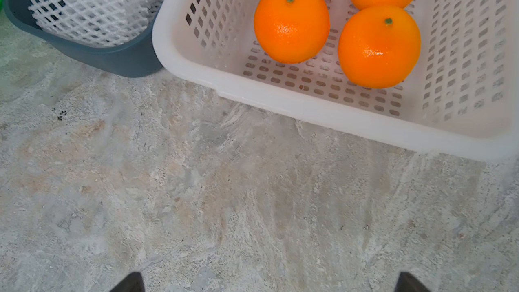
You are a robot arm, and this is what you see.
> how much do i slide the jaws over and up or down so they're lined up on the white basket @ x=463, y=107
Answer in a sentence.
Adjust 16.0 cm right and 0.1 cm up.
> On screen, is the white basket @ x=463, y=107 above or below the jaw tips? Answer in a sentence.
In the image, the white basket @ x=463, y=107 is above the jaw tips.
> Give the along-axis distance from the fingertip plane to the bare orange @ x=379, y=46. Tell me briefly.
19.0 cm more.
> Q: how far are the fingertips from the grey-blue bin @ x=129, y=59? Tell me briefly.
roughly 24.5 cm
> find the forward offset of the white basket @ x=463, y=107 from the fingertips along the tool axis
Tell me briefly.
14.7 cm more.
